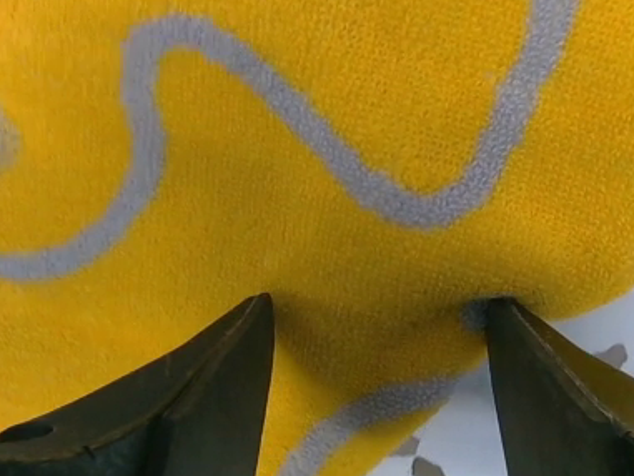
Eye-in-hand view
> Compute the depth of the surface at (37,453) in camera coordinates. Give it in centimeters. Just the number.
6.5
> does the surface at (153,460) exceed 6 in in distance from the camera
No.
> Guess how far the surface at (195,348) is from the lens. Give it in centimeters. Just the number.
11.2
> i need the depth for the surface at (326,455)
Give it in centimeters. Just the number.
17.5
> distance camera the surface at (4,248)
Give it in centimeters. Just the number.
17.2
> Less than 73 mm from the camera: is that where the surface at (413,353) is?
No.
